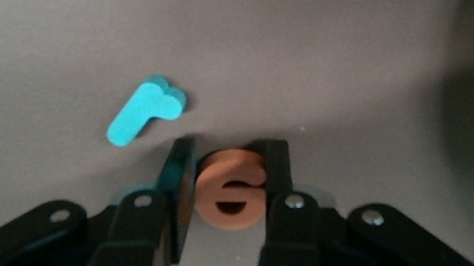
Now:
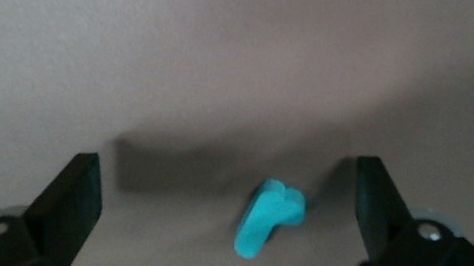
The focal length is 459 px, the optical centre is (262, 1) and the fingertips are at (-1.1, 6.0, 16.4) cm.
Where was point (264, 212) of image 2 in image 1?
[142, 102]
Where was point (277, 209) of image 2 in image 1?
[155, 102]
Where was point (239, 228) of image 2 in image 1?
[116, 114]
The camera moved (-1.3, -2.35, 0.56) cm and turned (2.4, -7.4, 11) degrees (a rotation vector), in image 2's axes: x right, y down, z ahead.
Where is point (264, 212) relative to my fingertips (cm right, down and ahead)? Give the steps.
Match in image 1: (142, 102)
Lens distortion: small
With the camera's turn undone = (142, 102) rotated by (-2.4, 7.4, -11) degrees = (225, 135)
Disparity in y = 135 − 212 = -77 px
Pixels from centre = 135 − 1 = 134 px
Depth = (focal length × move down − pixels from centre × move ahead) ÷ disparity = (459 × (-2.35) − 134 × 0.56) ÷ (-77) = (-1078.65 − 75.04) ÷ (-77) = -1153.69 ÷ (-77) = 15.0 cm
Right of the camera = (x − centre x) × depth ÷ focal length = (264 − 262) × 15.0 ÷ 459 = 0.1 cm
Down from the camera = (y − centre y) × depth ÷ focal length = (212 − 1) × 15.0 ÷ 459 = 6.9 cm
Offset = (right, down, depth) − fingertips = (0.1, 6.9, 15.0) − (-1.1, 6.0, 16.4) = (1.2, 0.9, -1.4) cm
Is that point where the fingertips would close? yes
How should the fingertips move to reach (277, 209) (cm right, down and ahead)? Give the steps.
Match in image 1: (155, 102)
Lens distortion: small
With the camera's turn undone = (155, 102) rotated by (-2.4, 7.4, -11) degrees = (238, 133)
Disparity in y = 133 − 209 = -76 px
Pixels from centre = 133 − 1 = 132 px
Depth = (focal length × move down − pixels from centre × move ahead) ÷ disparity = (459 × (-2.35) − 132 × 0.56) ÷ (-76) = (-1078.65 − 73.92) ÷ (-76) = -1152.57 ÷ (-76) = 15.2 cm
Right of the camera = (x − centre x) × depth ÷ focal length = (277 − 262) × 15.2 ÷ 459 = 0.5 cm
Down from the camera = (y − centre y) × depth ÷ focal length = (209 − 1) × 15.2 ÷ 459 = 6.9 cm
Offset = (right, down, depth) − fingertips = (0.5, 6.9, 15.2) − (-1.1, 6.0, 16.4) = (1.6, 0.9, -1.2) cm
Is that point where the fingertips would close? yes
